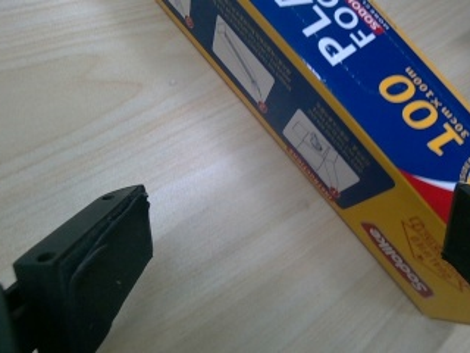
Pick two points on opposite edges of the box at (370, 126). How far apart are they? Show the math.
Real span: about 6.8 cm
Opposite edges: (310, 181), (434, 70)
Apparent span = sqrt((434 - 310)^2 + (181 - 70)^2) = 166 px
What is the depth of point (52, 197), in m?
0.12
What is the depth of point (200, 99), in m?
0.15
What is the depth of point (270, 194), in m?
0.15
